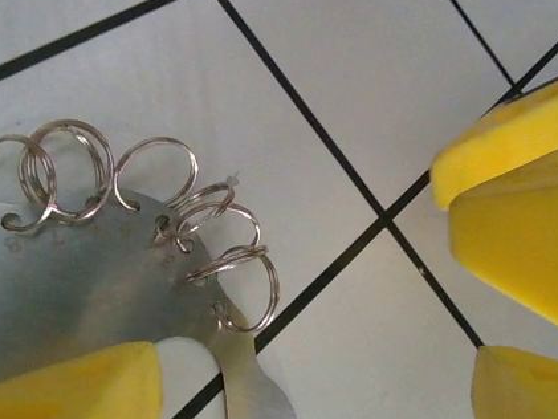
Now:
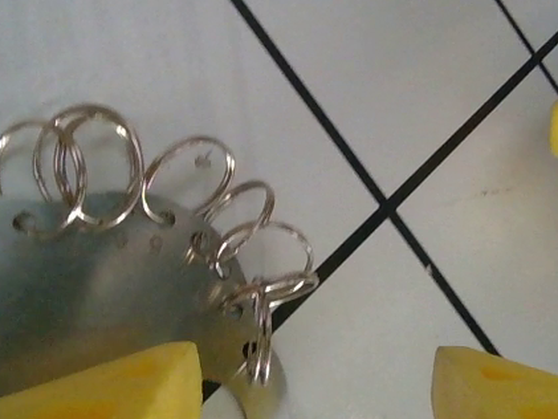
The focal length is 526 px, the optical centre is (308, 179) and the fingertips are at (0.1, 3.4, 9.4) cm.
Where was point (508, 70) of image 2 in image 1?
[490, 99]
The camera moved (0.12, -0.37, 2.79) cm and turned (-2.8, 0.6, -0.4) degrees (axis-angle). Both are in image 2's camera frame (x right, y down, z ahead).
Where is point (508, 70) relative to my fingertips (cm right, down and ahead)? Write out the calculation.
In image 1: (490, 99)
Lens distortion: small
With the camera's turn undone = (490, 99) rotated by (2.8, -0.6, 0.4) degrees = (486, 74)
Parallax in x = 486 − 508 = -22 px
Pixels from centre = 486 − 308 = 178 px
Depth = (focal length × move right − pixels from centre × move ahead) / parallax = (526 × 0.12 − 178 × 2.79) / (-22) = (63.12 − 496.62) / (-22) = -433.5 / (-22) = 19.7 cm
Right of the camera = (x − centre x) × depth / focal length = (508 − 308) × 19.7 / 526 = 7.5 cm
Down from the camera = (y − centre y) × depth / focal length = (70 − 179) × 19.7 / 526 = -4.1 cm
From the fingertips = (right, down, depth) − fingertips = (7.5, -4.1, 19.7) − (0.1, 3.4, 9.4) = (7.4, -7.5, 10.3) cm
Between the fingers? no
